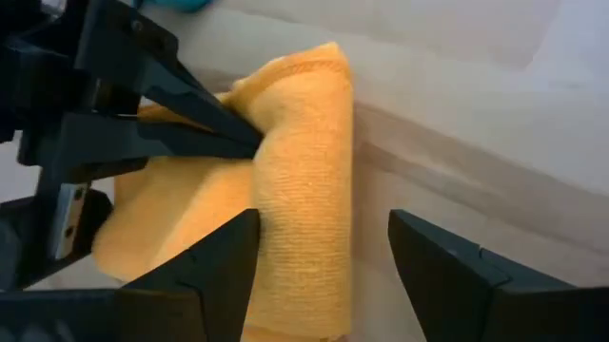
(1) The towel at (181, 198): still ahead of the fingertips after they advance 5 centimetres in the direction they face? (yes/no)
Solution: No
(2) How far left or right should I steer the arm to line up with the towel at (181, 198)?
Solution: 69 millimetres to the left or so.
